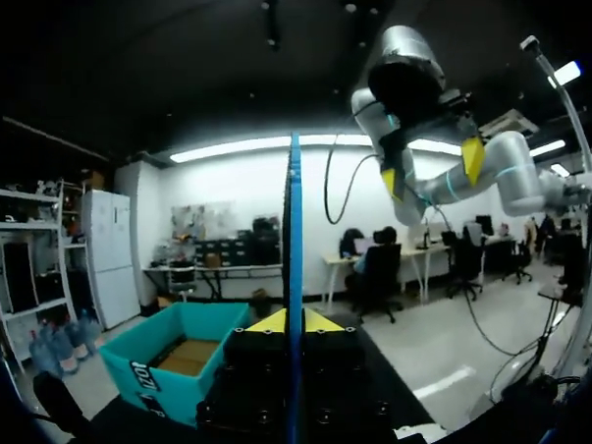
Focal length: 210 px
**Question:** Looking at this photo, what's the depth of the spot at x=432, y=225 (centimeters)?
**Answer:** I'd say 303.7 cm.

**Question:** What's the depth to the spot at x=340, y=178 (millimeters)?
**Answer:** It's about 3216 mm away.

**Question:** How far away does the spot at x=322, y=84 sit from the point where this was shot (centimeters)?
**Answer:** I'd estimate 259.7 cm.

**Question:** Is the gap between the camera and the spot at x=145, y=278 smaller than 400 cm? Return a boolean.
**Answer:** true

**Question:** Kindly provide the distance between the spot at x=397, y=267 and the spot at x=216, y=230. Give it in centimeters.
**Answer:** I'd say 246.2 cm.

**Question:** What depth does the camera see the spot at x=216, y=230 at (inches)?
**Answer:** Around 113.3 in.

